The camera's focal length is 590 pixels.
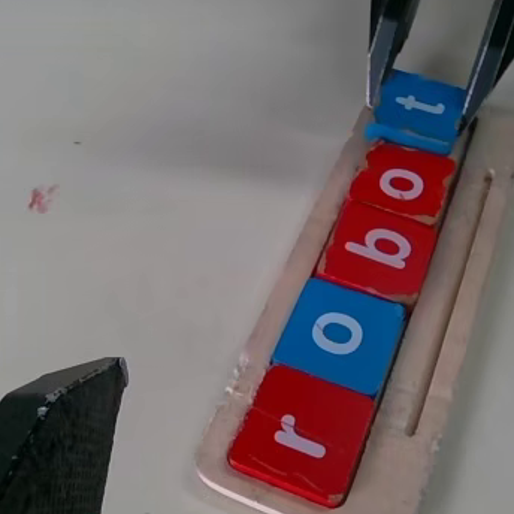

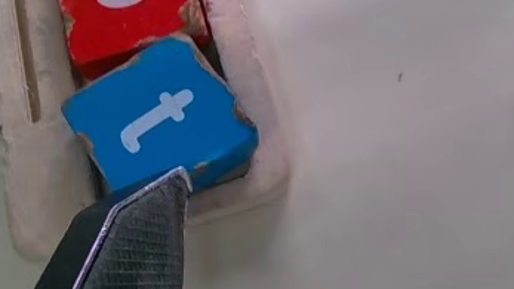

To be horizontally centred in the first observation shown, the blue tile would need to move left.
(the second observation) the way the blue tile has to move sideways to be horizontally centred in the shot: right.
